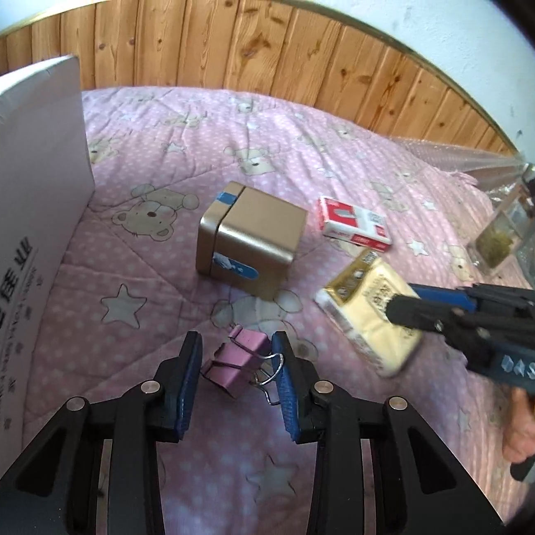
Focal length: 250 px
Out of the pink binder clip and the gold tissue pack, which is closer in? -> the pink binder clip
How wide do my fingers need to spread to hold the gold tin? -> 0.052 meters
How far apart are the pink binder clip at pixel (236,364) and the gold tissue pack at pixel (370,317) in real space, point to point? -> 0.088 meters
